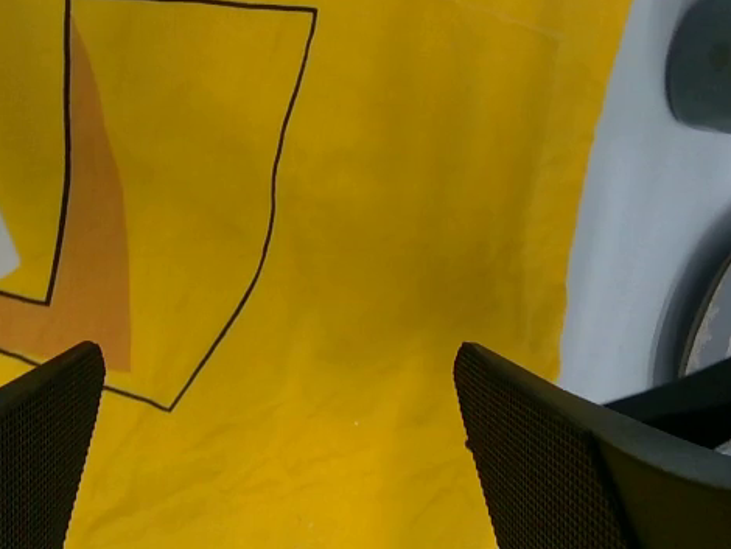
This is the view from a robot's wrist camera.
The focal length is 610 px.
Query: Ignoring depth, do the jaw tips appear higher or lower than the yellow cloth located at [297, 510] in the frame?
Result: higher
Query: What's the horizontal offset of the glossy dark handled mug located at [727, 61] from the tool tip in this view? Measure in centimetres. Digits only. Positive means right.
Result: +24.5
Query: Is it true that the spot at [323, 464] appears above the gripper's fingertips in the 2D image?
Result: no
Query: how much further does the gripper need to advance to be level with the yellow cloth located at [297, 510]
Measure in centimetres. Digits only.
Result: 2.1
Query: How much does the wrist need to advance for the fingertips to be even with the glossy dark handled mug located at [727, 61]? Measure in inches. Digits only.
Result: 8.7
